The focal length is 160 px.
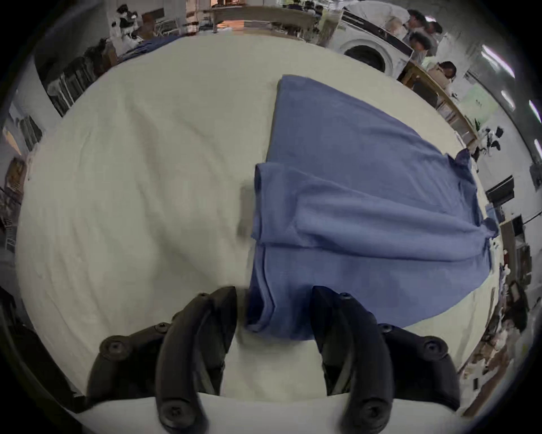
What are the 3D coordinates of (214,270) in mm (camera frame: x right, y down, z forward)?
(-39, 36, 102)

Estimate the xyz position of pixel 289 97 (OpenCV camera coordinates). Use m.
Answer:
(0.022, -0.142, 0.156)

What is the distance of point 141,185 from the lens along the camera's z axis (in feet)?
0.362

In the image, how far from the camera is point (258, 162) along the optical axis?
129 mm

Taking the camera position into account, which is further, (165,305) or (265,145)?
(265,145)

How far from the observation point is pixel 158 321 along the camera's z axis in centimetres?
8.4

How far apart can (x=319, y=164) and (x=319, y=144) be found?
0.091 ft

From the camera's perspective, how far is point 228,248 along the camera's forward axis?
10.7cm

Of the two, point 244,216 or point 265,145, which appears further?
point 265,145

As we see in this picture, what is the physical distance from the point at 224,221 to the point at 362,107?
23.2 cm

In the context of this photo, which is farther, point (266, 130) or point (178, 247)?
point (266, 130)

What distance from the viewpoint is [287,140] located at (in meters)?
0.147

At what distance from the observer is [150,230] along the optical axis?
0.335 ft

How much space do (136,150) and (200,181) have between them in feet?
0.310

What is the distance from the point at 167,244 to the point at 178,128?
117mm

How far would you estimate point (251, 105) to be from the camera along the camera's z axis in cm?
15.2

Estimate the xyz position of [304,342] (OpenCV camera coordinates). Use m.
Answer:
(0.027, 0.101, 0.102)

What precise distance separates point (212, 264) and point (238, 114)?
0.146 metres

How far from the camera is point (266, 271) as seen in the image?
11.2cm

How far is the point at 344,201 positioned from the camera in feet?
0.437

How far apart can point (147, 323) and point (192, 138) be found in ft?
0.543

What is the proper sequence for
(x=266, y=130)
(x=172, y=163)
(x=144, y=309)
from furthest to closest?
(x=266, y=130) → (x=172, y=163) → (x=144, y=309)

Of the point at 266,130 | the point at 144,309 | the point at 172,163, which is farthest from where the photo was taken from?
the point at 266,130
